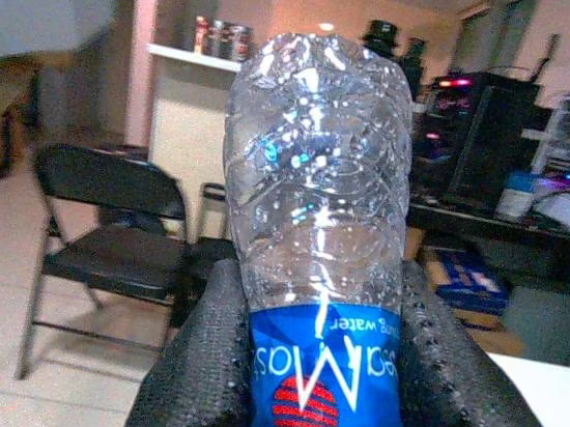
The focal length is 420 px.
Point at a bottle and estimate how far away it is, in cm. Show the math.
Pixel: (317, 139)
Edges: (240, 265), (400, 266)
Apparent size = √((400 − 240)² + (266 − 265)²) = 160 px
Real size ≈ 3.0 cm
Distance from the camera = focal length × real size ÷ apparent size = 420 × 3.0 ÷ 160 = 7.9 cm
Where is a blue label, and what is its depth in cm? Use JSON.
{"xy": [324, 372], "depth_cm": 6.6}
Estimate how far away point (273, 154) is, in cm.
8.4
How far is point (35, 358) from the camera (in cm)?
118.0
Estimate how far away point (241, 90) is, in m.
0.091
